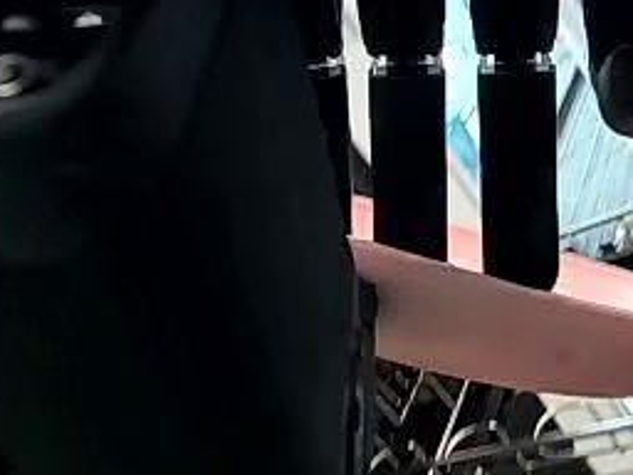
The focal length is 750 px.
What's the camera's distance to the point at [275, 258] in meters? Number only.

0.063

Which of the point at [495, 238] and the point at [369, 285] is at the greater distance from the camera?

point at [495, 238]

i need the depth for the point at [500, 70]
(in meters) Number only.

0.131

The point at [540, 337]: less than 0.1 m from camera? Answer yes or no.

No

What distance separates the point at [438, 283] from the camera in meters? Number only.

0.130

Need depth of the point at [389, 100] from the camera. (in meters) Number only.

0.136

